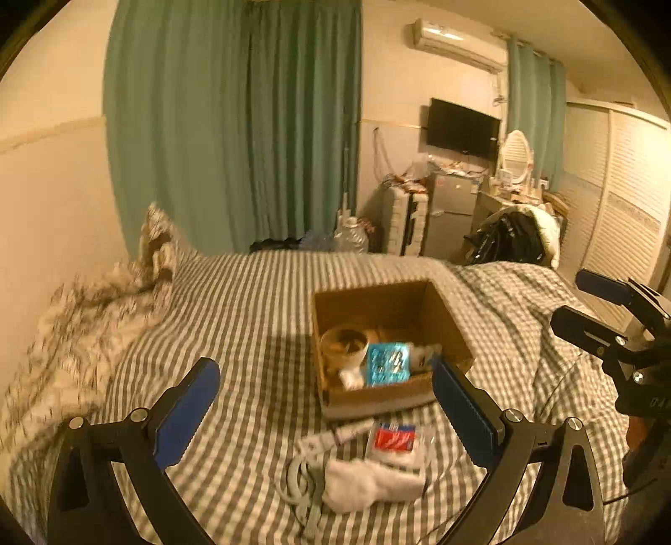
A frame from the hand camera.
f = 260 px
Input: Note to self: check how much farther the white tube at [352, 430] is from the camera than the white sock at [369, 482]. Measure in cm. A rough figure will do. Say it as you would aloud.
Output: Nine centimetres.
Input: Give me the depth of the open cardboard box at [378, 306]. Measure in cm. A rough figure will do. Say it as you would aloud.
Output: Forty-six centimetres.
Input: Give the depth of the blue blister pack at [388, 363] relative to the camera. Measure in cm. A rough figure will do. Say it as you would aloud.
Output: Thirty-nine centimetres.
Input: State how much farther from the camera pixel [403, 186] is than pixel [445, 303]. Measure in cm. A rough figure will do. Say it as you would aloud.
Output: One hundred thirty-six centimetres.
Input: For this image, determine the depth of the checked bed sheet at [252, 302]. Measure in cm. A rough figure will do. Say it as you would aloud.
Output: Fifty-six centimetres.
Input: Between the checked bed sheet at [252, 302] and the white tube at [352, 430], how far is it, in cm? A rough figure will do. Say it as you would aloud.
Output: Thirty-five centimetres.
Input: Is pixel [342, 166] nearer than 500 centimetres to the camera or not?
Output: Yes.
